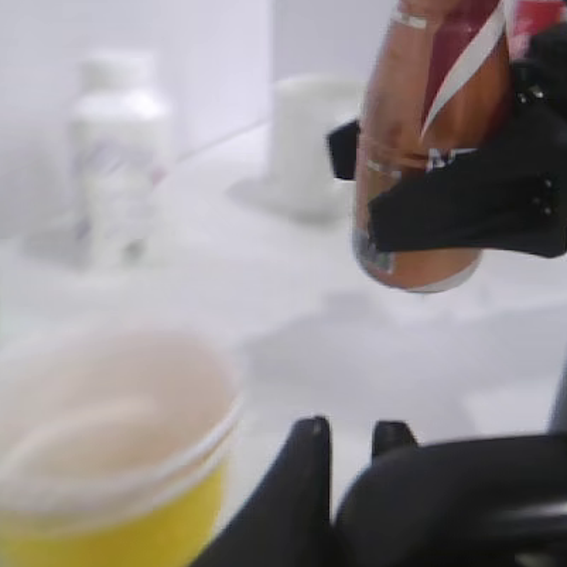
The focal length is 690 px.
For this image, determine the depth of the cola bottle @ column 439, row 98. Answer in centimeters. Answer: 22.8 cm.
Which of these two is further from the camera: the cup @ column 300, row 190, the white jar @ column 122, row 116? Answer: The cup.
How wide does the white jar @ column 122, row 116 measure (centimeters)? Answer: 5.3 cm.
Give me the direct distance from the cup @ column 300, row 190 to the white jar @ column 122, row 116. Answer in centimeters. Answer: 15.2 cm.
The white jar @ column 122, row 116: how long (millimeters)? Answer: 126 mm.
